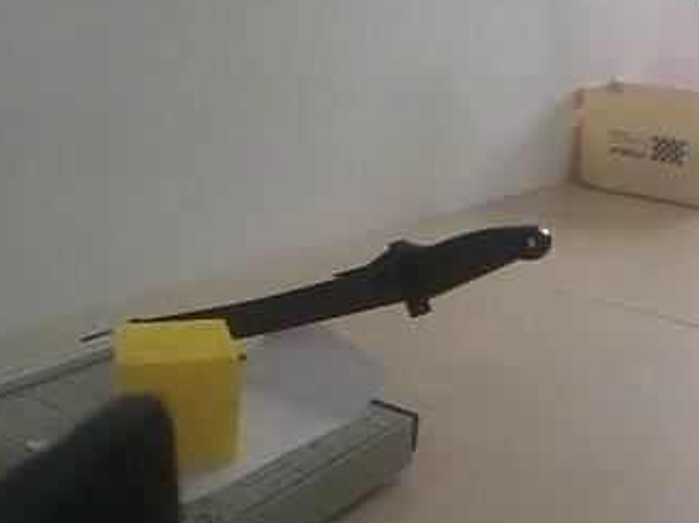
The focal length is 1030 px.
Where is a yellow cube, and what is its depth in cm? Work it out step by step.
Location: (183, 365)
Endpoints: (121, 393), (239, 393)
Size in pixels = 239 − 121 = 118 px
Real size ≈ 5.9 cm
Depth = focal length × real size ÷ size in pixels = 1030 × 5.9 ÷ 118 = 51.5 cm
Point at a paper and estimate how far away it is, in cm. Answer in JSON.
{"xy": [307, 382], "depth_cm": 64.3}
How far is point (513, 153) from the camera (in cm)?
134.6
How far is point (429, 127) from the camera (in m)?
1.19
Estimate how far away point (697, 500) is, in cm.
63.2
